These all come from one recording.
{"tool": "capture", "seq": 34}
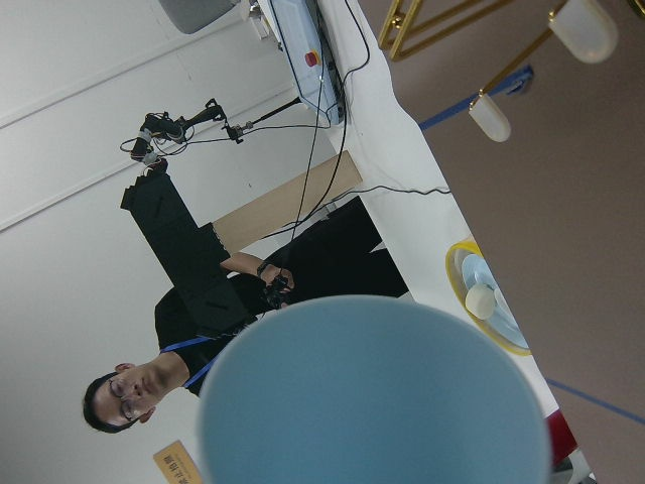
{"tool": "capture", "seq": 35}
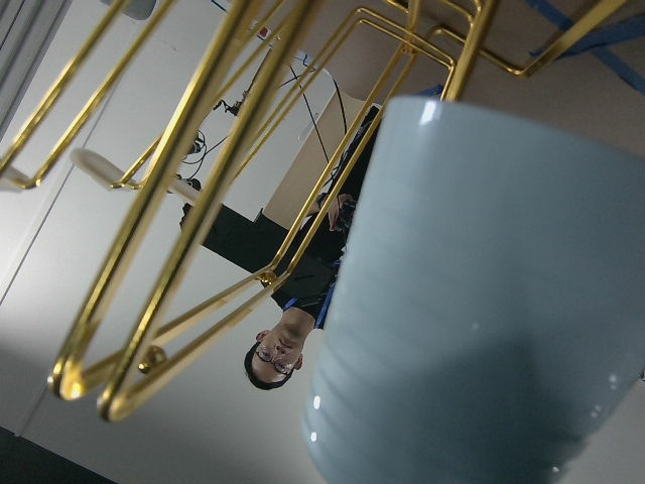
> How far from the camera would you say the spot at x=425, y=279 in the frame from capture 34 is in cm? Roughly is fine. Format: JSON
{"value_cm": 119}
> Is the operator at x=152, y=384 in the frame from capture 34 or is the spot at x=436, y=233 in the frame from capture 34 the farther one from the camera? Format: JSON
{"value": "operator at x=152, y=384 in the frame from capture 34"}
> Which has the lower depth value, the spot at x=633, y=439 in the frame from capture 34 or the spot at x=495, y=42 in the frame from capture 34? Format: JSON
{"value": "spot at x=495, y=42 in the frame from capture 34"}
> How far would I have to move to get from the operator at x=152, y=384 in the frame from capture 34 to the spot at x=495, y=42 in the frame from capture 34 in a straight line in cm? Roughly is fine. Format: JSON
{"value_cm": 146}
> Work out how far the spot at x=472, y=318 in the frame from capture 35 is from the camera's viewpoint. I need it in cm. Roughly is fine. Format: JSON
{"value_cm": 13}
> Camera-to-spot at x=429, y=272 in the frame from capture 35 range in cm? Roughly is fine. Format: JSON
{"value_cm": 14}
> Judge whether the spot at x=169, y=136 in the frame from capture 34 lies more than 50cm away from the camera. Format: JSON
{"value": true}
